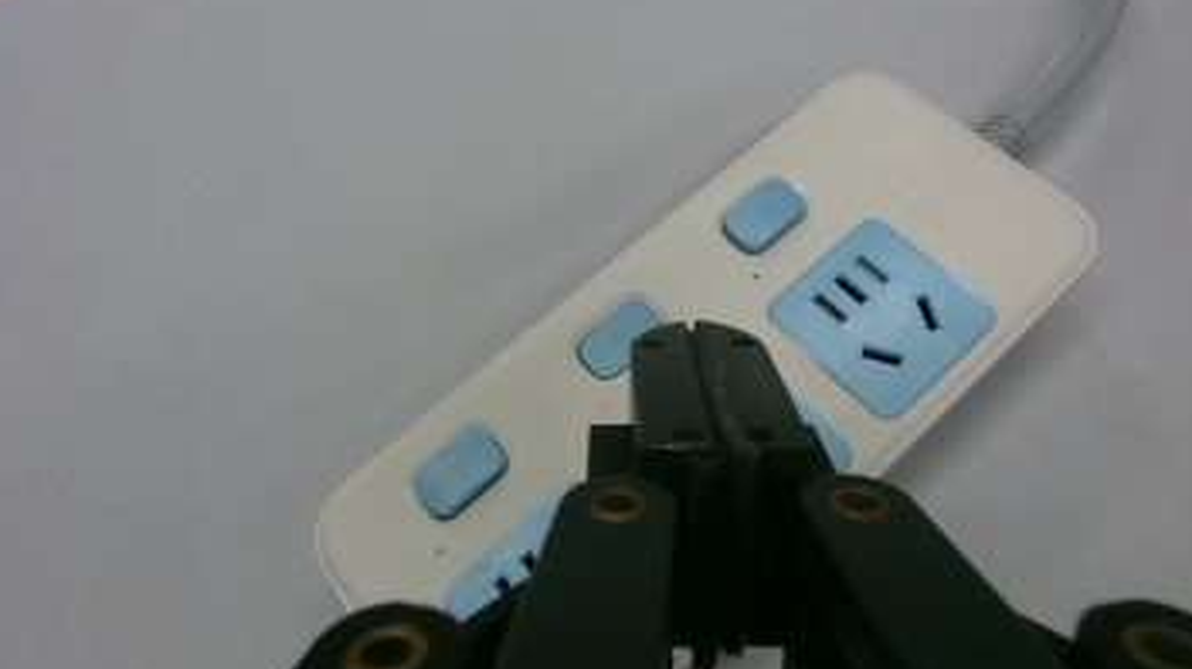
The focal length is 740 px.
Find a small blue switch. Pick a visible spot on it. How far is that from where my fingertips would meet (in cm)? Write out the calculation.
Where the fingertips would meet: at (694, 382), depth: about 11.4 cm
Small blue switch: at (769, 212), depth: about 16.1 cm
Ahead = object depth - fingertip depth = 16.1 - 11.4 = 4.7 cm
Right of the fingertips: about 2.0 cm
Down from the fingertips: about -3.4 cm
Total distance = sqrt(ahead^2 + right^2 + down^2) = sqrt(4.7^2 + 2.0^2 + (-3.4)^2) = 6.1 cm
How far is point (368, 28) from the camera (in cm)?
24.3
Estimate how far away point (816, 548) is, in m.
0.068
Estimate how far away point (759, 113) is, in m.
0.213
